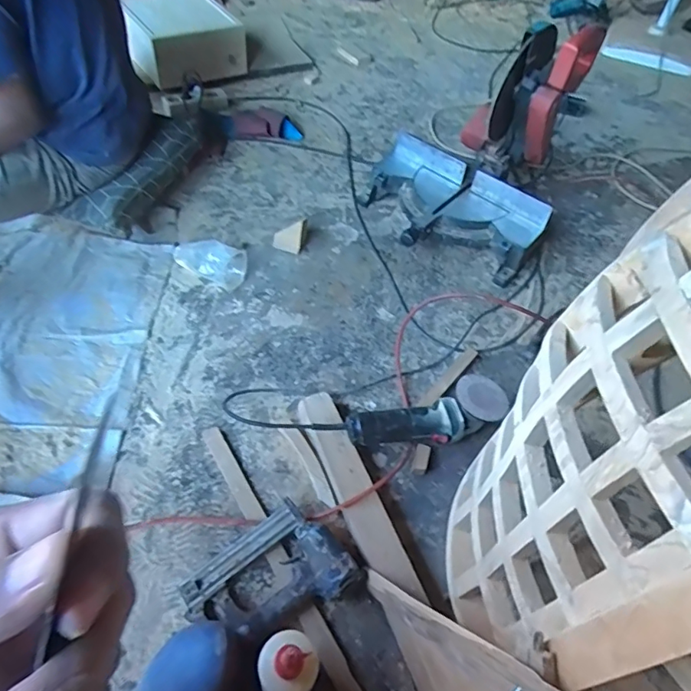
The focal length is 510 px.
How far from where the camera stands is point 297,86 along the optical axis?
1640 millimetres

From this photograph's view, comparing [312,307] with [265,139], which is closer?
[312,307]

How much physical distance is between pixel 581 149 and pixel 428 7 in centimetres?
96.1

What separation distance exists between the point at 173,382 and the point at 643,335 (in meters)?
0.774

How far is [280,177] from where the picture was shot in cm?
135.2

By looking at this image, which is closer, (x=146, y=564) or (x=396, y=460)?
(x=146, y=564)

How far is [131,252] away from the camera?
1.116 meters

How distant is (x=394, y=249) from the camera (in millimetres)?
1221

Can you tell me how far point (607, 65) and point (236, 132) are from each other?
4.558 ft

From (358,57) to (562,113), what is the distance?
0.720 metres

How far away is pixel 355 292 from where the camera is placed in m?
1.133

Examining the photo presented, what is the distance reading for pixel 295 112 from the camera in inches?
61.22

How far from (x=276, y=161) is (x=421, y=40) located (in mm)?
928

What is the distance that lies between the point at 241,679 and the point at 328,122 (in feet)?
4.703

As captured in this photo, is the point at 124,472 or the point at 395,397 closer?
the point at 124,472

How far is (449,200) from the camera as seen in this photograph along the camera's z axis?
1.219 m

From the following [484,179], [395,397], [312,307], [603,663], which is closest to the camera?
[603,663]

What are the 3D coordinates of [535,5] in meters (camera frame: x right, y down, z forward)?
(0.790, -1.410, 2.110)

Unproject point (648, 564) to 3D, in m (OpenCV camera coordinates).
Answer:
(0.218, 0.158, 0.367)

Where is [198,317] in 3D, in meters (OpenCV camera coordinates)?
(-0.302, -0.058, 1.047)

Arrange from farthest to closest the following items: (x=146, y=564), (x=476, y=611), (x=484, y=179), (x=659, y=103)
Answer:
(x=659, y=103) → (x=484, y=179) → (x=146, y=564) → (x=476, y=611)

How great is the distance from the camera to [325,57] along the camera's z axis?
173.9 centimetres

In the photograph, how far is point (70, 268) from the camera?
1.083m
